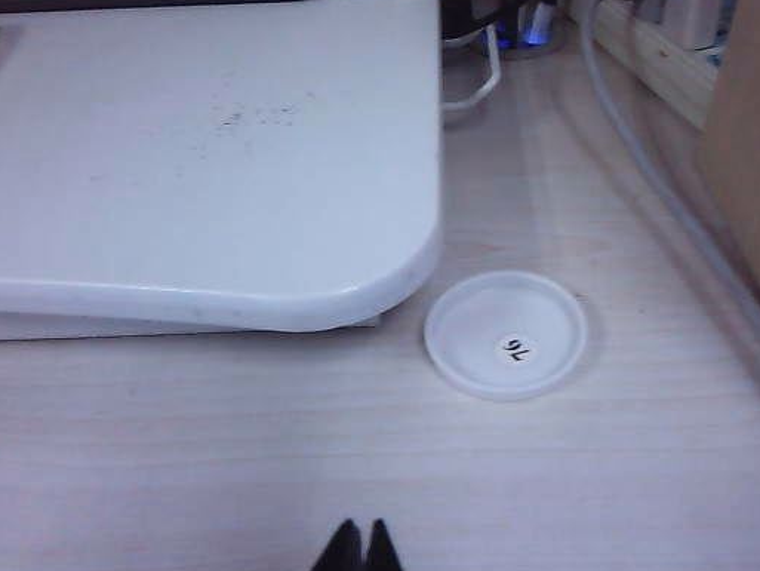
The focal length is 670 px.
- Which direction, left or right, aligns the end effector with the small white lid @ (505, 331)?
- Right, as far as I can tell.
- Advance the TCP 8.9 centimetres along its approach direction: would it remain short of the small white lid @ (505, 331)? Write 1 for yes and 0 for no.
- 1
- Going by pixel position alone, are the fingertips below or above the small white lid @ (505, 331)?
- The fingertips appear below the small white lid @ (505, 331) in the image.
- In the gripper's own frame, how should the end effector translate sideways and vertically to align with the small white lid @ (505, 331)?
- You'd move 3.8 centimetres right and 9.5 centimetres down.
